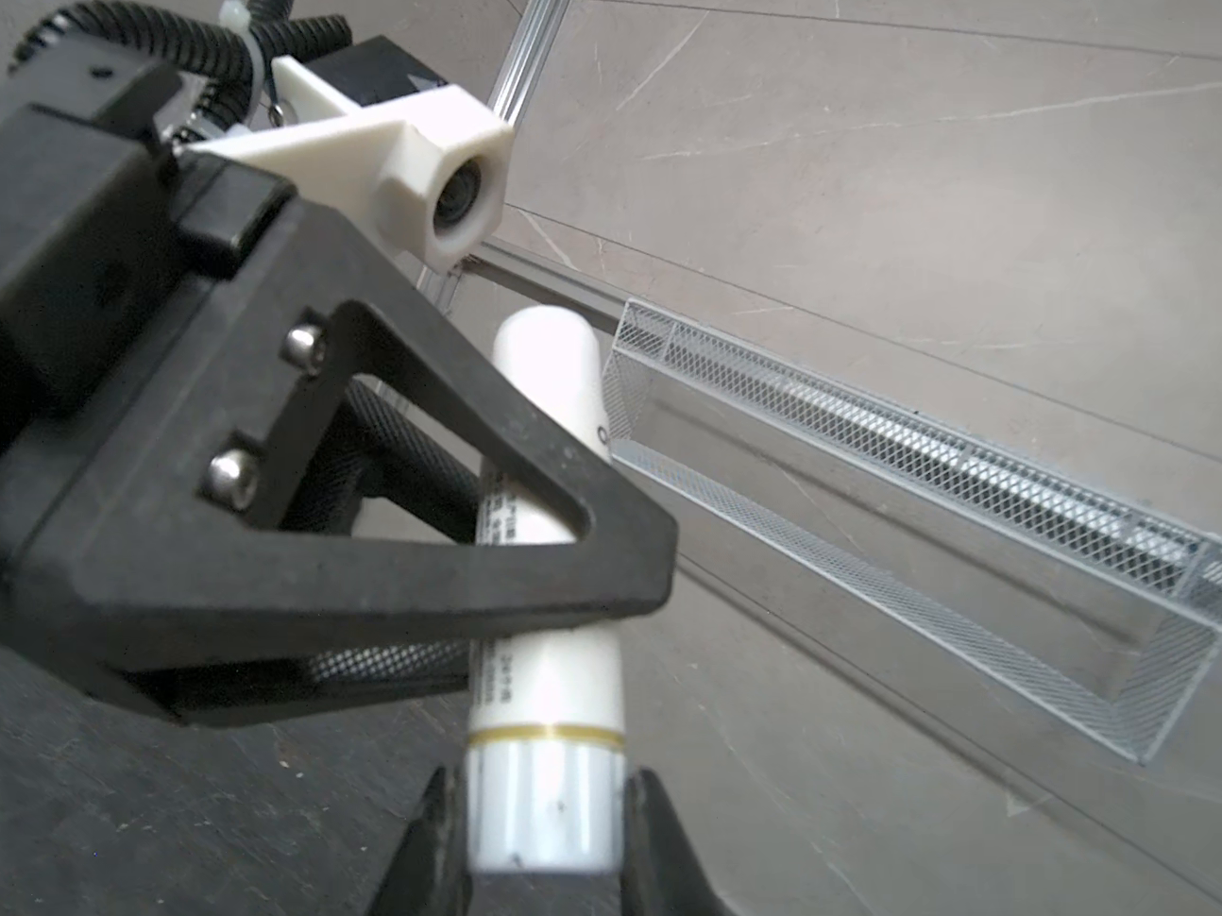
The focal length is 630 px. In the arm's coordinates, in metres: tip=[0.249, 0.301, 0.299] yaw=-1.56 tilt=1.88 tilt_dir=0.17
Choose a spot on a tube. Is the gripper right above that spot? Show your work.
Tube: pixel (546, 682)
Spot straight below the gripper: (542, 797)
Offset right in the picture: about -0.006 m
Offset up in the picture: about 0.000 m
Picture right, in the arm's axes = (cos(yaw), sin(yaw)) = (cos(-1.56), sin(-1.56)) = (0.011, -1.000)
Picture up, in the arm's axes = (-sin(yaw), cos(yaw)) = (1.000, 0.011)
Move = offset right * picture right + offset up * picture up = -0.006 * (0.011, -1.000) + 0.000 * (1.000, 0.011) = (0.000, 0.006) m
New position = tip + move = (0.249, 0.301) + (0.000, 0.006) = (0.249, 0.307) m
Distance to move = sqrt(0.000^2 + 0.006^2) = 0.006 m
Lined up (within 0.02 m)? 0.006 < 0.02, so yes
